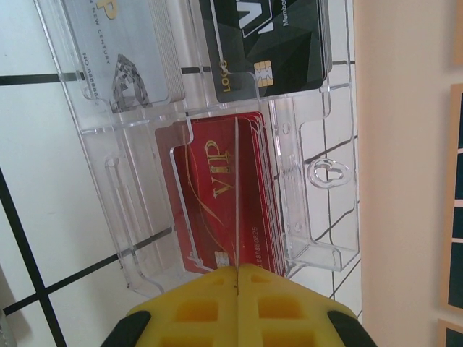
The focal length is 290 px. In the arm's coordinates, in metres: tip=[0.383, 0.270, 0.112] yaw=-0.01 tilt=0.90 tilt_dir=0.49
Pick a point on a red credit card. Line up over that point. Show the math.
Red credit card: pixel (236, 181)
Spot straight below the gripper: (108, 232)
Error right in the picture ≈ 0.030 m
Error up in the picture ≈ 0.029 m
Picture right, in the arm's axes = (cos(yaw), sin(yaw)) = (cos(-0.01), sin(-0.01)) = (1.000, -0.010)
Picture up, in the arm's axes = (-sin(yaw), cos(yaw)) = (0.010, 1.000)
Move = error right · picture right + error up · picture up = 0.030 · (1.000, -0.010) + 0.029 · (0.010, 1.000) = (0.030, 0.029) m
Target = tip + move = (0.383, 0.270) + (0.030, 0.029) = (0.413, 0.299) m
Length of the move = √(0.030² + 0.029²) = 0.042 m
Already lined up (within 0.02 m)? 0.042 ≥ 0.02, so no
